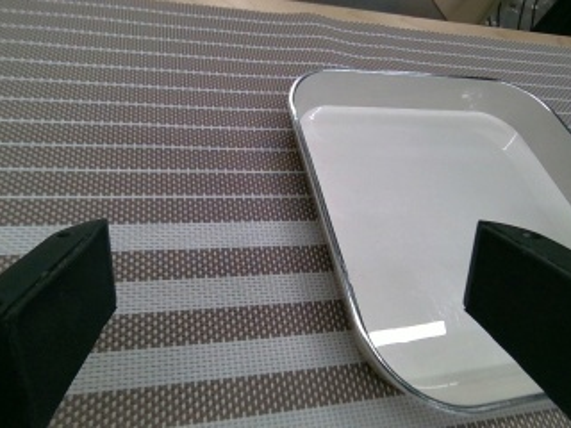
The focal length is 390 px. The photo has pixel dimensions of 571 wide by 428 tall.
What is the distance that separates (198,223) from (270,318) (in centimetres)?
4.5

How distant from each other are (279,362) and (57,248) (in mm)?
82

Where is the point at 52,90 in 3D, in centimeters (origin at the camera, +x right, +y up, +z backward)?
(-10.3, 5.5, -16.4)

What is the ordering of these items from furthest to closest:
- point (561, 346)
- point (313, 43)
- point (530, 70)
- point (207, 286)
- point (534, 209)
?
point (530, 70)
point (313, 43)
point (534, 209)
point (207, 286)
point (561, 346)

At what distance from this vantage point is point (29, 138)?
0.147 meters

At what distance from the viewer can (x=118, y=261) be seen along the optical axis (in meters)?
0.131

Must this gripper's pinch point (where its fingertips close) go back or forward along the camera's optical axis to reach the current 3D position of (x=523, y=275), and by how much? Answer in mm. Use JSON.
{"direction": "back", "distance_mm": 36}

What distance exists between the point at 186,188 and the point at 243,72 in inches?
3.24

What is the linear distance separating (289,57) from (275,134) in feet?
0.207

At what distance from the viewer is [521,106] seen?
23.2 centimetres

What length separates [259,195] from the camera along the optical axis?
0.162m

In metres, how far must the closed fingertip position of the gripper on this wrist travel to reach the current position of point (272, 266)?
0.034

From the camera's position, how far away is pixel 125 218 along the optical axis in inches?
5.51

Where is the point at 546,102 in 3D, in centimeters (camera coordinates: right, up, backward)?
(16.8, 7.2, -26.3)

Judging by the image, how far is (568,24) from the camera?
0.922 metres

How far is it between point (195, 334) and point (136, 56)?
5.63 inches

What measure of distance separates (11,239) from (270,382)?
0.325 feet

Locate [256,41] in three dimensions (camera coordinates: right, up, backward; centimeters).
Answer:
(-1.7, 9.9, -22.1)

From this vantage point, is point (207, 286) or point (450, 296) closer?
point (207, 286)

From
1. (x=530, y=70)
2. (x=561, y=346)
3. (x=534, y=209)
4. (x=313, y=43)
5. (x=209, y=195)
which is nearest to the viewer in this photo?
(x=561, y=346)

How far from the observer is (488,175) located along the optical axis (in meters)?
0.207

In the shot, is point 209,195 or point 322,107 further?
point 322,107

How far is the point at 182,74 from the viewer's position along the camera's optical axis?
0.625ft

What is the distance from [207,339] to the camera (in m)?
0.125

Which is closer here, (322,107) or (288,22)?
(322,107)

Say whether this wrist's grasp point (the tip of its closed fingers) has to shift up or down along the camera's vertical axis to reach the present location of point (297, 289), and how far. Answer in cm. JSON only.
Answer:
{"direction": "down", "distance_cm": 2.0}

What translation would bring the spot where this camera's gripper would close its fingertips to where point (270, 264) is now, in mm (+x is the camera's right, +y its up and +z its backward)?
(-7, -12, -32)
